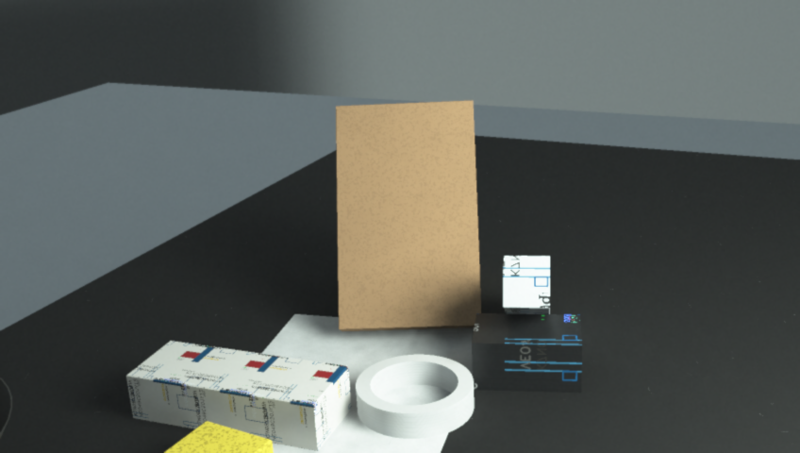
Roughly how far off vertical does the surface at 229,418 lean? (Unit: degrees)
about 0°
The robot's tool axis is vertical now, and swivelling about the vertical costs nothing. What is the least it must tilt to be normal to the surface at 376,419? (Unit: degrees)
about 90°
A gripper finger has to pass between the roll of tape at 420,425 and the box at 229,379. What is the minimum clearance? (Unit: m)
about 0.005 m
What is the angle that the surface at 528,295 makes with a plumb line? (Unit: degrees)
about 31°
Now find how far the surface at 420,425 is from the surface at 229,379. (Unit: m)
about 0.165 m
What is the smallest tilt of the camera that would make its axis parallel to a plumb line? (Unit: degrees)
about 70°
